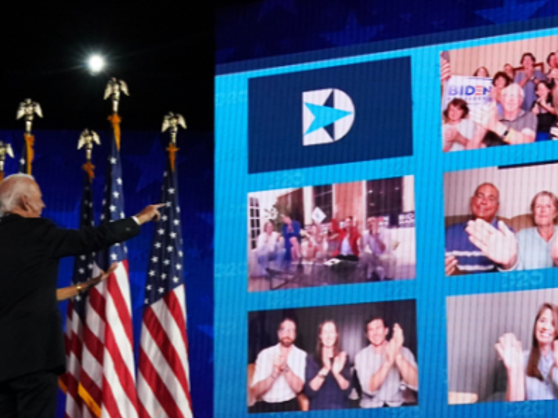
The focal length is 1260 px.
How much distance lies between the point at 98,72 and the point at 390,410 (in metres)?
3.28

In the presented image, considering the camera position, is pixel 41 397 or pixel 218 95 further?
pixel 218 95

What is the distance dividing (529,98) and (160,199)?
10.0ft

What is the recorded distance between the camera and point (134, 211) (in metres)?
9.14

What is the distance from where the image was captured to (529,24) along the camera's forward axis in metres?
6.95

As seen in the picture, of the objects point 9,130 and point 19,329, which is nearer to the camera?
point 19,329

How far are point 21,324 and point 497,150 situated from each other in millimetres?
3406

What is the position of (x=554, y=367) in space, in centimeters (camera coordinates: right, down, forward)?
(146, 84, 659)

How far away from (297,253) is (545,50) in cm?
182

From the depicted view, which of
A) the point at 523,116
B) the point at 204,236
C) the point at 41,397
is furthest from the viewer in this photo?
the point at 204,236

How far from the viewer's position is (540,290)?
666 centimetres

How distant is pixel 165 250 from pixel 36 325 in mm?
3379

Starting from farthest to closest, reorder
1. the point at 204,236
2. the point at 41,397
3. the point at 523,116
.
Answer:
the point at 204,236 > the point at 523,116 > the point at 41,397

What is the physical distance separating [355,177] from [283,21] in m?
1.10

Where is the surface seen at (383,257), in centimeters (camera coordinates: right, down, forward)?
(59, 27, 707)

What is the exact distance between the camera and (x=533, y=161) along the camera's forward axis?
6.78 m

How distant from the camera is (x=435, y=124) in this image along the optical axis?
705 centimetres

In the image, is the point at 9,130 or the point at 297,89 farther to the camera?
the point at 9,130

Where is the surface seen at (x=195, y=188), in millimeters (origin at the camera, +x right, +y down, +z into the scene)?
(-590, -144, 9046)

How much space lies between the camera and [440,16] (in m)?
7.19

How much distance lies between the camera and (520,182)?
6.78 metres

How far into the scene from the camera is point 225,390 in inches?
291

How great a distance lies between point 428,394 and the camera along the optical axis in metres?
6.86
